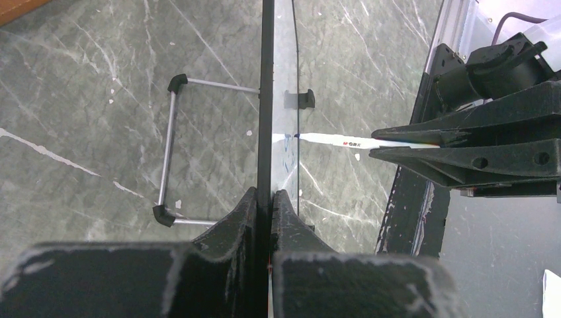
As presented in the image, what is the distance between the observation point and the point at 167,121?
0.299m

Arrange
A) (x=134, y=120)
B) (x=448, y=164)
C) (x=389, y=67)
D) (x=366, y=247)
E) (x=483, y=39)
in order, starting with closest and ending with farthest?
(x=448, y=164) → (x=134, y=120) → (x=366, y=247) → (x=389, y=67) → (x=483, y=39)

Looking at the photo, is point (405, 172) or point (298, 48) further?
point (405, 172)

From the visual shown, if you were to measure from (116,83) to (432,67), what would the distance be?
0.497 meters

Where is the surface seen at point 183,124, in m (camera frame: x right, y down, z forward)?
(-0.103, -0.039, 0.306)

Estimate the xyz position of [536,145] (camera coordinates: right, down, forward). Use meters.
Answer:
(0.158, -0.009, 0.174)

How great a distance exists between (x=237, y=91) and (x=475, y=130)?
24.2cm

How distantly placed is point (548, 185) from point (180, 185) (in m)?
0.299

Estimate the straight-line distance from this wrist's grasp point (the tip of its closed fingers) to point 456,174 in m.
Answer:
0.170

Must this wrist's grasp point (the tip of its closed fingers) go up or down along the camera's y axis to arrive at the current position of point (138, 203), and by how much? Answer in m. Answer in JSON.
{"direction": "down", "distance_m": 0.023}

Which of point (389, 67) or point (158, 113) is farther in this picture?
point (389, 67)

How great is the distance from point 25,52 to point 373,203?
0.419m

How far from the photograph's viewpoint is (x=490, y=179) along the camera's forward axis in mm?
208

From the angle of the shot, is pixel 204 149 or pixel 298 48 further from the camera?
pixel 298 48

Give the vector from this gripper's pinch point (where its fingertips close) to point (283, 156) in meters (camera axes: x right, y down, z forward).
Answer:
(0.008, -0.020, 0.010)

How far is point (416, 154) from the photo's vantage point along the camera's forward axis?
0.732ft

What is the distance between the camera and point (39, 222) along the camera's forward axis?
0.788 feet

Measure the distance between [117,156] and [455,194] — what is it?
492mm

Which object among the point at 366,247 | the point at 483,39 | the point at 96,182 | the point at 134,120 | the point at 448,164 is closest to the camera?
the point at 448,164

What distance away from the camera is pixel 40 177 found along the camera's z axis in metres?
0.245

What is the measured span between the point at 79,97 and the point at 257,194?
239 mm

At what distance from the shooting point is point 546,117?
17.6 centimetres

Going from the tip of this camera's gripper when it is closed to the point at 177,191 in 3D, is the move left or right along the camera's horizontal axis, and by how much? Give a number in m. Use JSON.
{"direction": "left", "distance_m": 0.098}

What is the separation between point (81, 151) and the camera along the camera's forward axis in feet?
0.859

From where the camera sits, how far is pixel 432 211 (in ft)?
1.439

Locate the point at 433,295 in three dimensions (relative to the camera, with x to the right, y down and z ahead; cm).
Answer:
(1.7, 1.5, 3.1)

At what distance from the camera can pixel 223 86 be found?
1.087 ft
